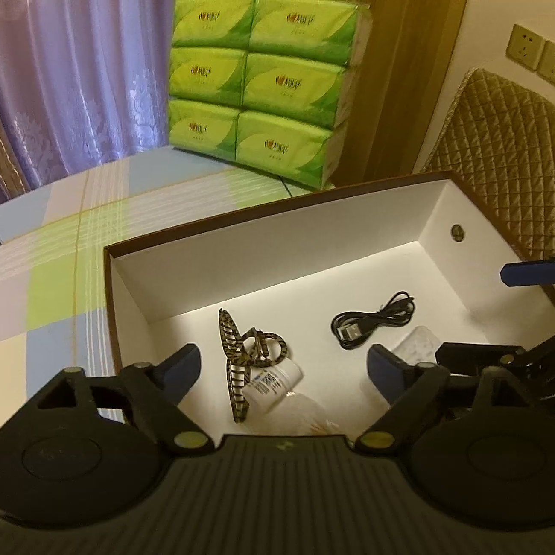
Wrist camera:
Q: distance between the small white bottle at pixel (275, 382) and the brown-rimmed box at pixel (290, 243) in millimetres? Return JSON.
A: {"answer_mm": 122}
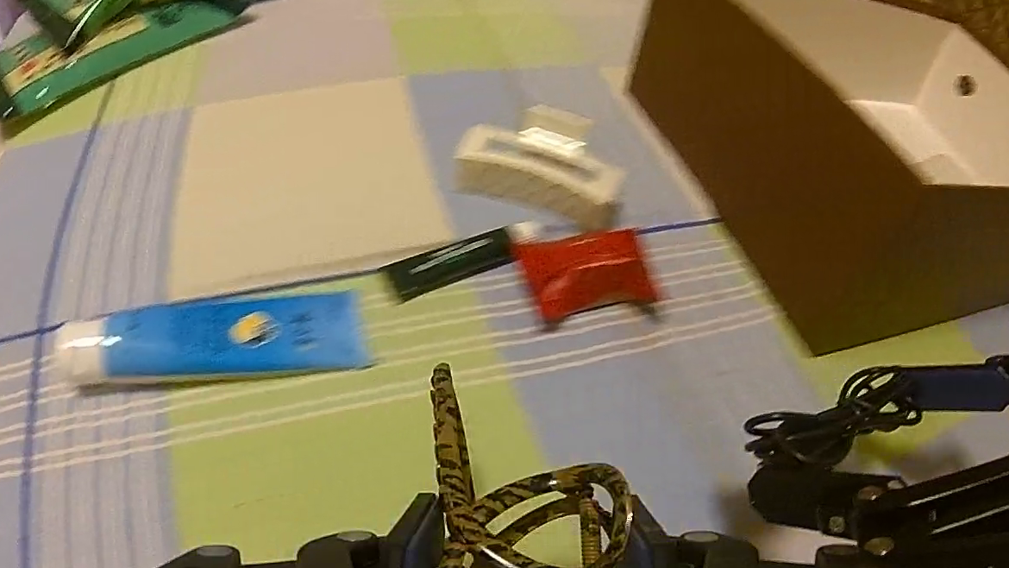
Q: distance between the dark green tube at pixel (448, 260) and the red packet at pixel (591, 274) in millimetres? Return JSON.
A: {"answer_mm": 69}
